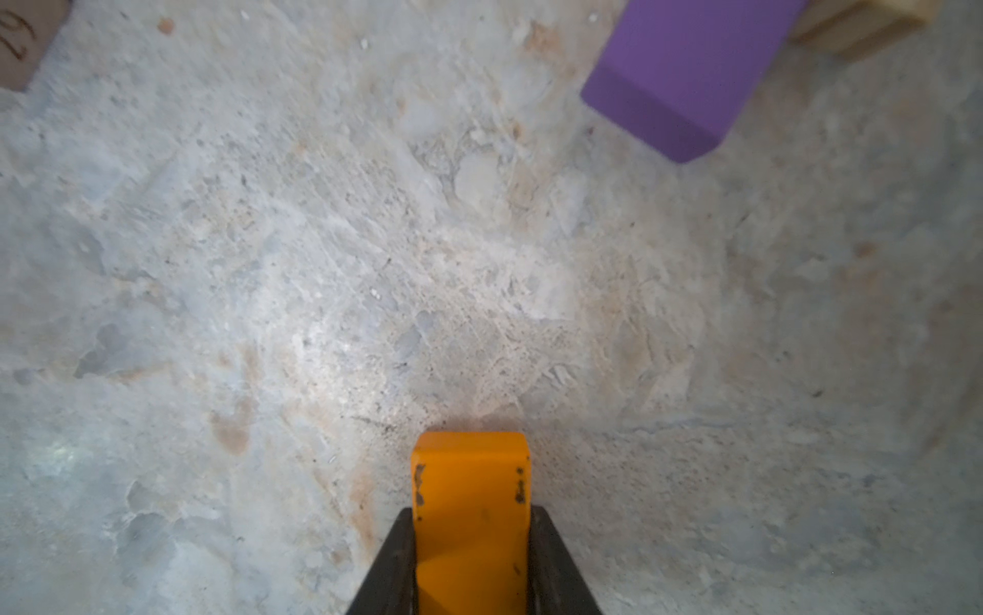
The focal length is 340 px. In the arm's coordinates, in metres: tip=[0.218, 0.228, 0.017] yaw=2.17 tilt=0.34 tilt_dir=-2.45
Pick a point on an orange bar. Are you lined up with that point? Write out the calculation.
Orange bar: at (470, 480)
Where the gripper would land: (469, 530)
Error right in the picture: about 0.001 m
Error up in the picture: about 0.019 m
Picture right, in the arm's axes = (cos(yaw), sin(yaw)) = (cos(2.17), sin(2.17)) = (-0.564, 0.826)
Picture up, in the arm's axes = (-sin(yaw), cos(yaw)) = (-0.826, -0.564)
Move = error right * picture right + error up * picture up = 0.001 * (-0.564, 0.826) + 0.019 * (-0.826, -0.564) = (-0.016, -0.010) m
Goal = tip + move = (0.218, 0.228) + (-0.016, -0.010) = (0.202, 0.218) m
Length of the move = sqrt((-0.016)^2 + (-0.010)^2) = 0.019 m
Lined up (within 0.02 m)? 0.019 < 0.02, so yes
